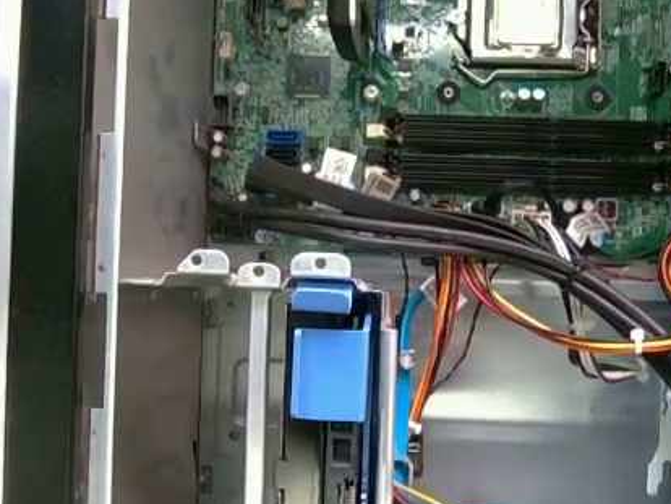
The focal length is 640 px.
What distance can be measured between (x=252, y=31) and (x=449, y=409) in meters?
0.219

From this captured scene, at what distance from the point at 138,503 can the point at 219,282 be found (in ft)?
0.342

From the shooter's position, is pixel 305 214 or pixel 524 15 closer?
pixel 305 214

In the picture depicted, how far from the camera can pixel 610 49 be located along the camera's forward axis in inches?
12.47

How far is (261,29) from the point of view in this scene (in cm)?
33.1

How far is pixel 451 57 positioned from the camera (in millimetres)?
324

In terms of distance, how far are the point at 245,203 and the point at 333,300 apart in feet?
0.379

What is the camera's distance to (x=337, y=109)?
1.079 feet

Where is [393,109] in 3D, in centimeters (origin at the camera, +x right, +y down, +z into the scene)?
(2.8, -6.7, 30.6)

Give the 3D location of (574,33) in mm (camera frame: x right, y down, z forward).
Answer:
(119, -109, 315)

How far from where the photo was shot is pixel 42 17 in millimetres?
179

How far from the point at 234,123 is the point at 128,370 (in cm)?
14.0

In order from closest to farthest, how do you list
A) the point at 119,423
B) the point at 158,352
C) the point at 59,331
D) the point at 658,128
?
the point at 59,331
the point at 119,423
the point at 158,352
the point at 658,128

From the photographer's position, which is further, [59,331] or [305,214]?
[305,214]

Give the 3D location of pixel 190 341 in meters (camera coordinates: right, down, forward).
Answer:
(-0.072, 0.045, 0.323)

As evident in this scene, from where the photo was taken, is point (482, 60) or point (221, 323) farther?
point (221, 323)

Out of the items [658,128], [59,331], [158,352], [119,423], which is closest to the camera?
[59,331]

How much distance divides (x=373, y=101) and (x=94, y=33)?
16.7cm

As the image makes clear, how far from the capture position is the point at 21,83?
0.179m

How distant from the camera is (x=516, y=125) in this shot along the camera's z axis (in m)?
0.314

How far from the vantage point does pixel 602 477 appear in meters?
0.318

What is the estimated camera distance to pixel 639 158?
0.308 metres

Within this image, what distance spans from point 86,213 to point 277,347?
0.212 feet
